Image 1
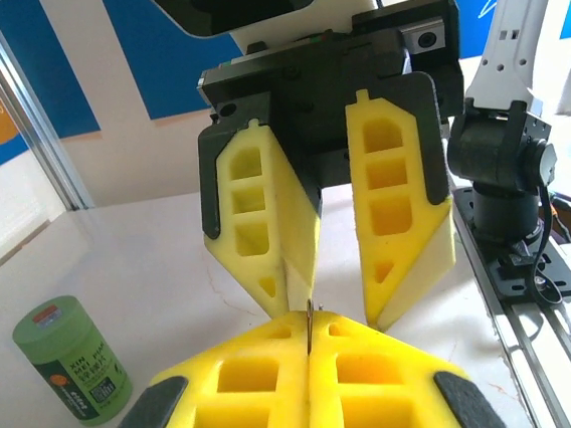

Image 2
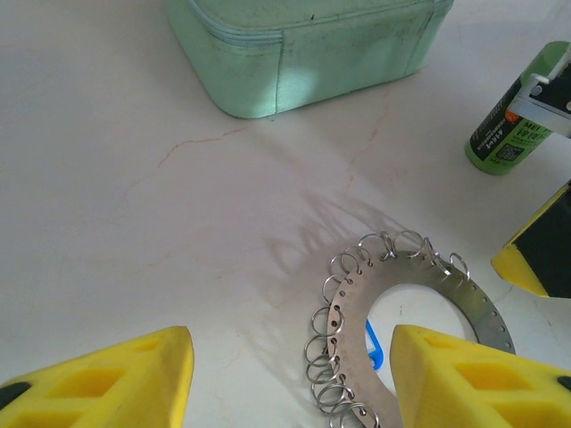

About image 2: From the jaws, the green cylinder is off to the right as seen in the photo.
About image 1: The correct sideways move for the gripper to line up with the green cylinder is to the left.
